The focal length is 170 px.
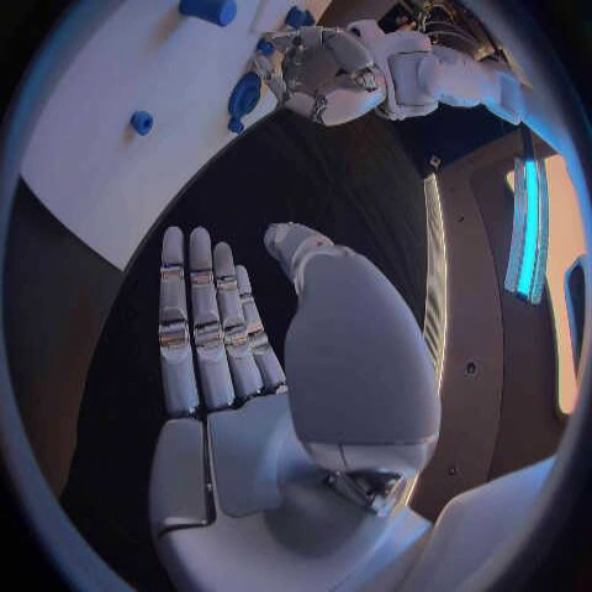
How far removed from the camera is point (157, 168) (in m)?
0.121
